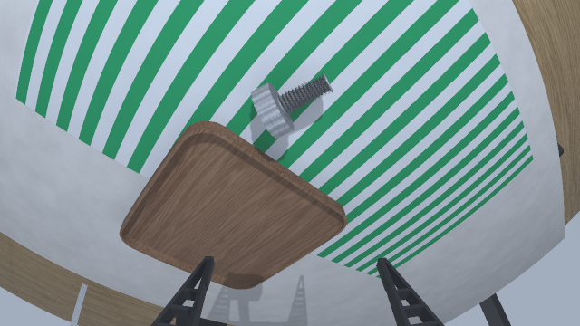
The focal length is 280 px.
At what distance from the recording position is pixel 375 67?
0.252 meters

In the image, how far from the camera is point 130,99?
0.792 ft

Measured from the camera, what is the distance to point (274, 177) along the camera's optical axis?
1.045 feet

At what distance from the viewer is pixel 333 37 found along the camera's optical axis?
0.756 ft

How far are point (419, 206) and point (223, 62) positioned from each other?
33.7 centimetres

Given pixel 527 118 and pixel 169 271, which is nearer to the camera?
pixel 527 118

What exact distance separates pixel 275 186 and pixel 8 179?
0.419 meters

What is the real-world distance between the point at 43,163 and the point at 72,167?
0.054m

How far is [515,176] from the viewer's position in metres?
0.386

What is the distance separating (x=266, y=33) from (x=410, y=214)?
0.332 metres

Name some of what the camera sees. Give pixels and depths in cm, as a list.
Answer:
- bolt [285, 103]: 23.4 cm
- tray [228, 210]: 34.5 cm

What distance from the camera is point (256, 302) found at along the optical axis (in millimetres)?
532

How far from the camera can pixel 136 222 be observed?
34.4 centimetres

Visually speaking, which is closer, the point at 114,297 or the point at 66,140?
the point at 66,140

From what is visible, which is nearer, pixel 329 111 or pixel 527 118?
pixel 329 111

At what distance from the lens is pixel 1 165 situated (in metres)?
0.257

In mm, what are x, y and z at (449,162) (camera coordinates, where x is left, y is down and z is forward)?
(-220, -1, 342)

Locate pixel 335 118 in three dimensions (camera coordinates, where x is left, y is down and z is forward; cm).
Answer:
(-4.7, -4.6, 28.3)
